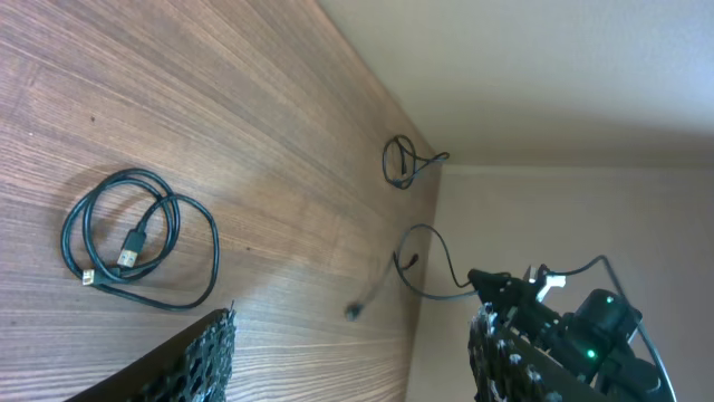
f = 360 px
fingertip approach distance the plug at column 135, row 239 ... 19.9 centimetres
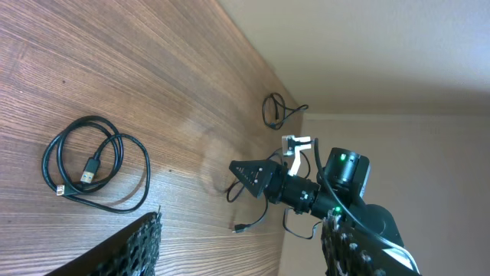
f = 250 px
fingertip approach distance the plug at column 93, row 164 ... 20.0 centimetres
